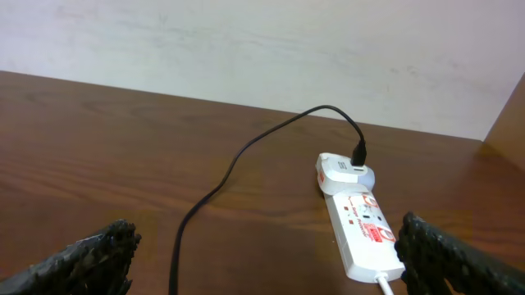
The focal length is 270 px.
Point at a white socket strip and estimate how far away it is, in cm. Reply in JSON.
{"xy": [365, 238], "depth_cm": 28.3}
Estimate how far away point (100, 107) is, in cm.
51.6
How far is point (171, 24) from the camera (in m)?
0.535
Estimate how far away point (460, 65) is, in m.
0.559
